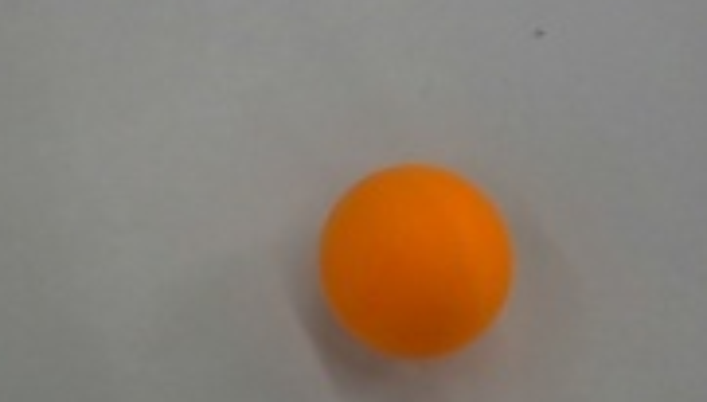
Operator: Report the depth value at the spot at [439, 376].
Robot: ~0.194 meters
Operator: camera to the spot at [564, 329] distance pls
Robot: ~0.199 meters
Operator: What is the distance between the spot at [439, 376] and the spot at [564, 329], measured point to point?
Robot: ~0.030 meters
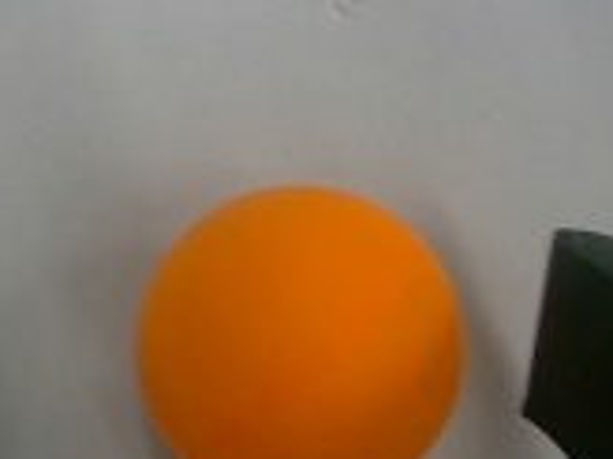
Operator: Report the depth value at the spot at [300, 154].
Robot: ~0.125 meters
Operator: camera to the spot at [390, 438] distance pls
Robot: ~0.093 meters
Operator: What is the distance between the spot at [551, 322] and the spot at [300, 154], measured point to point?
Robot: ~0.045 meters
